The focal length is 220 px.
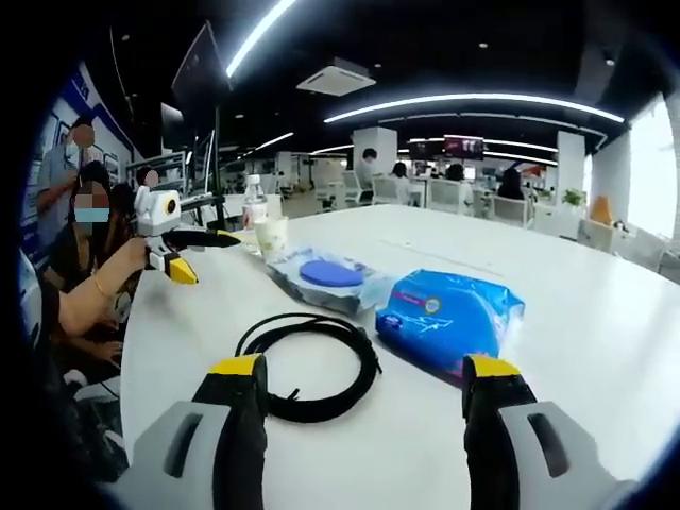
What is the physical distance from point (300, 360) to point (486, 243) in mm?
560

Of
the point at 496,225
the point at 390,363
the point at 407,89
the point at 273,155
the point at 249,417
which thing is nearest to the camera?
the point at 249,417

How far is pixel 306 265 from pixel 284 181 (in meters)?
5.637

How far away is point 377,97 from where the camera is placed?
3.789 meters

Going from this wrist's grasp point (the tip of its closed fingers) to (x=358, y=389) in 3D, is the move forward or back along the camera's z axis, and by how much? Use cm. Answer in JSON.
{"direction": "forward", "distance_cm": 2.7}

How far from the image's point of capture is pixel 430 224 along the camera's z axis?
0.772 m

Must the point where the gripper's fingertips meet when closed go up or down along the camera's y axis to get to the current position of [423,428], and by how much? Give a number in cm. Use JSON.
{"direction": "down", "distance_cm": 7.2}

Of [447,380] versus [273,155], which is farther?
[273,155]

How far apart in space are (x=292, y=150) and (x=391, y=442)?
6133 millimetres

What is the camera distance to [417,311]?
0.702ft

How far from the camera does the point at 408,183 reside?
3411 millimetres

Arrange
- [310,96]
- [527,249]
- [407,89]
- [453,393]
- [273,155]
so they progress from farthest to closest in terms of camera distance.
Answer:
1. [273,155]
2. [310,96]
3. [407,89]
4. [527,249]
5. [453,393]

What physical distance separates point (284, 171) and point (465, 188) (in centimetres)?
444.7

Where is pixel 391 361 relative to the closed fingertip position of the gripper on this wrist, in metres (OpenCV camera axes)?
(0.019, 0.044, 0.072)

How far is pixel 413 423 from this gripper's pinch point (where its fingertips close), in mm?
76

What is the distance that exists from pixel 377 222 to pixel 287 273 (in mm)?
506

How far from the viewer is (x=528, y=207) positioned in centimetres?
216.8

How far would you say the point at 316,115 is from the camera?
460.7 centimetres

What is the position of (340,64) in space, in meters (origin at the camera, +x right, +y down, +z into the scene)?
(-0.299, -2.960, 2.486)

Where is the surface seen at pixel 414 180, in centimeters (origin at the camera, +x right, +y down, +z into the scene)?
(93.3, -133.0, 360.9)

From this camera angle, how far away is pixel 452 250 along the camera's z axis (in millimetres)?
503

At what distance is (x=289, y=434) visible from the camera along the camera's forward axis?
0.122 m

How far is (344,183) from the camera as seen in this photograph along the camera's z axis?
3.857 meters

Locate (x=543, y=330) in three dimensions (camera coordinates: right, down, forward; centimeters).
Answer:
(23.9, 9.5, 21.0)

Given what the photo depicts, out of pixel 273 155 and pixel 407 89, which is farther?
pixel 273 155

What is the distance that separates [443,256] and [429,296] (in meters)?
0.276
